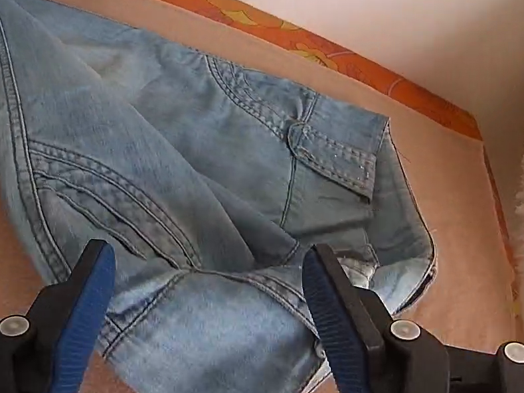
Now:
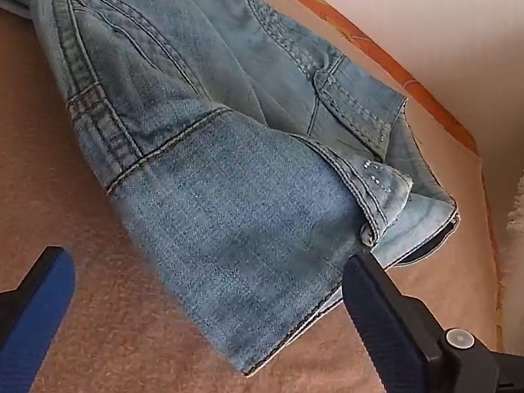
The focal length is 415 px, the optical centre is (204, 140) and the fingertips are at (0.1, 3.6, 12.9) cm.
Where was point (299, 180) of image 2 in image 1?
[251, 321]
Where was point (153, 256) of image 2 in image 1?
out of view
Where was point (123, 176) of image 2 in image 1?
[111, 348]
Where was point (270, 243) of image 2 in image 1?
[237, 371]
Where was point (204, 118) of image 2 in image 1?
[160, 294]
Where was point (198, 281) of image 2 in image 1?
out of view
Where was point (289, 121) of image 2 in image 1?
[259, 218]
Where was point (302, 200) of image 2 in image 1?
[258, 334]
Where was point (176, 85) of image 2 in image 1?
[134, 266]
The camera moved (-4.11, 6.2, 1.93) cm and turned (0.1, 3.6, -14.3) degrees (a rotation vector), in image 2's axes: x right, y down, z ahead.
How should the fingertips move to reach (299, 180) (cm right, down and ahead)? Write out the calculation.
Same point in image 1: (251, 321)
Lens distortion: too large to triangulate
Depth by eye ≈ 14.0 cm
Right of the camera = (x − centre x) × depth / focal length = (299 − 204) × 14.0 / 415 = 3.2 cm
Down from the camera = (y − centre y) × depth / focal length = (180 − 140) × 14.0 / 415 = 1.3 cm
From the fingertips = (right, down, depth) − fingertips = (3.2, 1.3, 14.0) − (0.1, 3.6, 12.9) = (3.1, -2.3, 1.1) cm
Between the fingers? no
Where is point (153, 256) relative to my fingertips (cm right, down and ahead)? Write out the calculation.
Same point in image 1: out of view, so can't triangulate
Depth by eye ≈ 12.6 cm
Right of the camera = (x − centre x) × depth / focal length = (153 − 204) × 12.6 / 415 = -1.5 cm
Down from the camera = (y − centre y) × depth / focal length = (256 − 140) × 12.6 / 415 = 3.5 cm
From the fingertips = (right, down, depth) − fingertips = (-1.5, 3.5, 12.6) − (0.1, 3.6, 12.9) = (-1.6, -0.1, -0.3) cm
Between the fingers? yes
